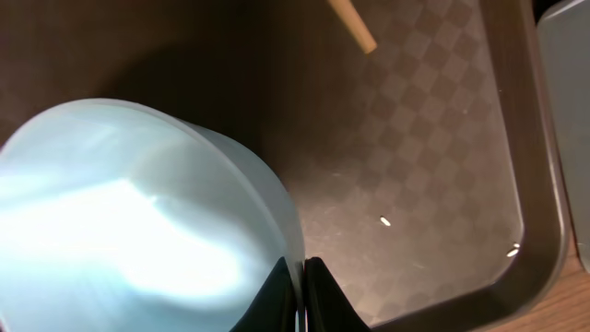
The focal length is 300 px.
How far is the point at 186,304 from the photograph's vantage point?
0.139 meters

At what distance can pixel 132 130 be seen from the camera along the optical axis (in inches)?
4.26

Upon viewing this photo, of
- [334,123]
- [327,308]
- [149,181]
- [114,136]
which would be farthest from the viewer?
[334,123]

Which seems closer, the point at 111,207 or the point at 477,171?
the point at 111,207

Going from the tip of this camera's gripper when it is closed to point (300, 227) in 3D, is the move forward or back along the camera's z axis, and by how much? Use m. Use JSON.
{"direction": "forward", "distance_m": 0.064}

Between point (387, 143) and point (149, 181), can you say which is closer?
point (149, 181)

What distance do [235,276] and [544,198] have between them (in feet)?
0.564

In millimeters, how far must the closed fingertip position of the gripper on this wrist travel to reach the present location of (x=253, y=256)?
54

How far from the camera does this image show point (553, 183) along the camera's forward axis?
0.161m

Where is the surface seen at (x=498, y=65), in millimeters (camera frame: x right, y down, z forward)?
(108, -55, 159)

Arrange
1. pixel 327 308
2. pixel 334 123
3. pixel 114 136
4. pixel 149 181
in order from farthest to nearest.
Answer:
1. pixel 334 123
2. pixel 149 181
3. pixel 114 136
4. pixel 327 308

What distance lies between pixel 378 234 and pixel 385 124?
6.1cm

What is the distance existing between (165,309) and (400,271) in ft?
0.409

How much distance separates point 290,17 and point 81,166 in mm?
114

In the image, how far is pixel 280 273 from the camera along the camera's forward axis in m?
0.079

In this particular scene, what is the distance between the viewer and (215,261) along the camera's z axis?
143 mm

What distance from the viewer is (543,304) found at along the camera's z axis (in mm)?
185

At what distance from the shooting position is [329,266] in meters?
0.167

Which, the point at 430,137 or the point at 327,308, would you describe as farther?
the point at 430,137

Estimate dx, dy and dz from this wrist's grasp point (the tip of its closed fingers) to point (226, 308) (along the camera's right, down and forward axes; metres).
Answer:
(-0.033, 0.034, 0.047)

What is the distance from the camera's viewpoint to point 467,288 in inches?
6.93

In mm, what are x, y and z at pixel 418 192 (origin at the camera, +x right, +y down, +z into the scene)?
(68, 14, 166)

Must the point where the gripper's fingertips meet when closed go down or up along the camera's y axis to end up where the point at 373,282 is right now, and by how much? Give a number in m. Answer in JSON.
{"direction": "down", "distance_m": 0.033}

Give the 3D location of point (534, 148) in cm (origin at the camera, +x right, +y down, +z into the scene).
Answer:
(12.9, -1.0, 16.1)

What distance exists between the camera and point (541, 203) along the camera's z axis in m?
0.165

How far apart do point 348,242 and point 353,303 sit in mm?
37

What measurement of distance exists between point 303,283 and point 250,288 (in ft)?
0.226
